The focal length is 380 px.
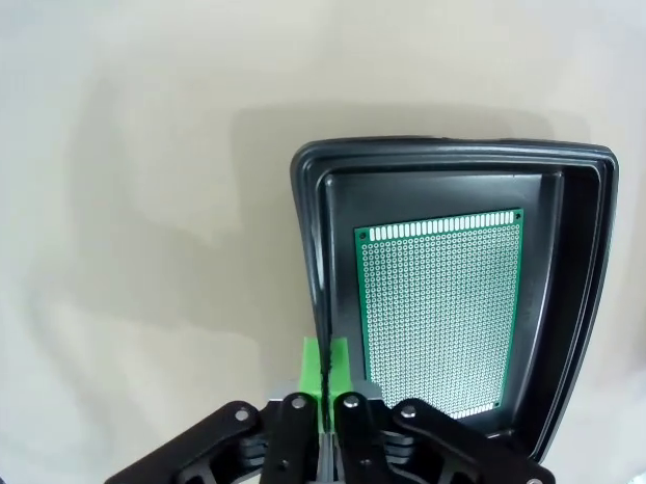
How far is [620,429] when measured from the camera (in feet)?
0.726

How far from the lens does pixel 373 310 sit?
0.167 m

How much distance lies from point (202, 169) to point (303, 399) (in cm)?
9.7

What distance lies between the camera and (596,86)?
14.1cm

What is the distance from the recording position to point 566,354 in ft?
0.519

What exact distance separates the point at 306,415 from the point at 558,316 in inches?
5.50

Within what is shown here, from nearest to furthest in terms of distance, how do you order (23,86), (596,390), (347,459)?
(347,459) → (23,86) → (596,390)

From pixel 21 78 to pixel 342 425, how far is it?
0.674 ft

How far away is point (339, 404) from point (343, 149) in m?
0.083

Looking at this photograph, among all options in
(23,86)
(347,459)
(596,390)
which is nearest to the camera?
(347,459)

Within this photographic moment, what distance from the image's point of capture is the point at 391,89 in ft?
0.463

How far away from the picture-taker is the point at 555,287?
0.546 ft

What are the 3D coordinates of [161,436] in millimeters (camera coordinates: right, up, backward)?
(-98, -117, -190)

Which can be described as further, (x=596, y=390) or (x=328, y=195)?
(x=596, y=390)

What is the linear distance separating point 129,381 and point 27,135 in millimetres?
140

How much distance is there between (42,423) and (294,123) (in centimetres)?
26.1

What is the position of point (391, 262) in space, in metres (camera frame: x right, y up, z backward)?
(0.029, -0.009, -0.161)

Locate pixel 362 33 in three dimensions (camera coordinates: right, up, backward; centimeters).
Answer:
(1.6, 8.3, -13.4)

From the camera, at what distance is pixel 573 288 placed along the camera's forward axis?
0.154 metres

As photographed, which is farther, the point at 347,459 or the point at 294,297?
the point at 294,297

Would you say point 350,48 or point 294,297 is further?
point 294,297

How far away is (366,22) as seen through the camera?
0.132 metres

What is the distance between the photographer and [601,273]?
0.463 ft
